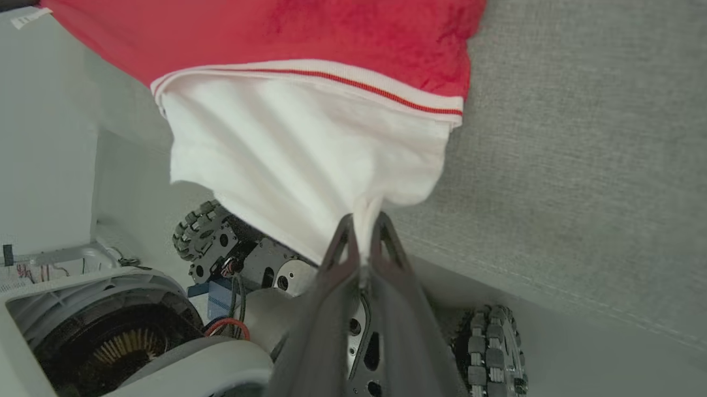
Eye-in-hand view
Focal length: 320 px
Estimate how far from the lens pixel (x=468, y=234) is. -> Pixel (x=468, y=234) has a depth from the camera of 18.9 cm.
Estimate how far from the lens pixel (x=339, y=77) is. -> Pixel (x=339, y=77) has a depth from the camera of 15.8 cm.
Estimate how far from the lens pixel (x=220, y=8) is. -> Pixel (x=220, y=8) has a depth from the camera of 20.5 cm.
